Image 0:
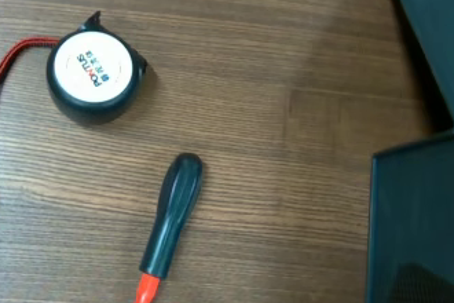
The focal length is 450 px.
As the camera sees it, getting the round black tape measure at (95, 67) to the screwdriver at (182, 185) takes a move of 5.0 centimetres right, 6.9 centimetres down and 1.2 centimetres forward.
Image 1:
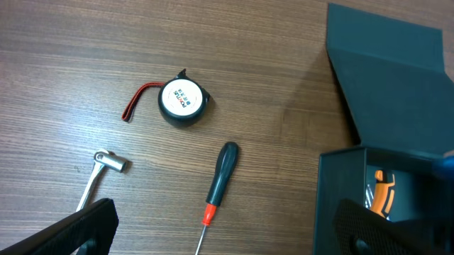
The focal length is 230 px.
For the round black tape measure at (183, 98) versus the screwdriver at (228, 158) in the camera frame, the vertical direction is up.
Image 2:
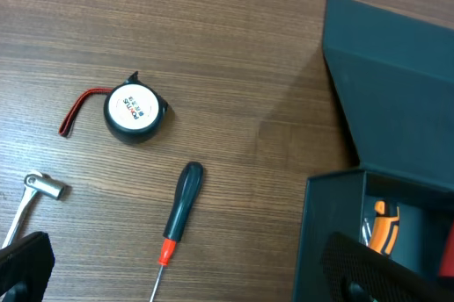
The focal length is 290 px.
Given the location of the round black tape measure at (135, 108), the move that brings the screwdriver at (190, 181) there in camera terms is 5.0 centimetres left, 6.8 centimetres up and 1.1 centimetres back.
